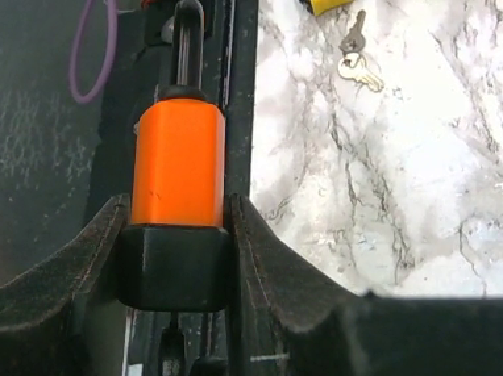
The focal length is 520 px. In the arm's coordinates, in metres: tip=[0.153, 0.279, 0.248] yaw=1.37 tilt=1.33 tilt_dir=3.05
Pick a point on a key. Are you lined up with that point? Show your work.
Key: pixel (353, 67)
Where the gripper would land if lowered vertically: (342, 303)
Offset right in the image: about 0.029 m
Offset up in the image: about 0.175 m
Image right, in the arm's axes = (cos(yaw), sin(yaw)) = (cos(1.37), sin(1.37)) = (0.199, 0.980)
Image up, in the arm's axes = (-sin(yaw), cos(yaw)) = (-0.980, 0.199)
Move = offset right * image right + offset up * image up = 0.029 * (0.199, 0.980) + 0.175 * (-0.980, 0.199) = (-0.166, 0.063) m
New position = tip + move = (0.153, 0.279) + (-0.166, 0.063) = (-0.013, 0.342) m
Length of the move = sqrt((-0.166)^2 + 0.063^2) = 0.178 m
Lined up (within 0.02 m)? 0.178 >= 0.02, so no
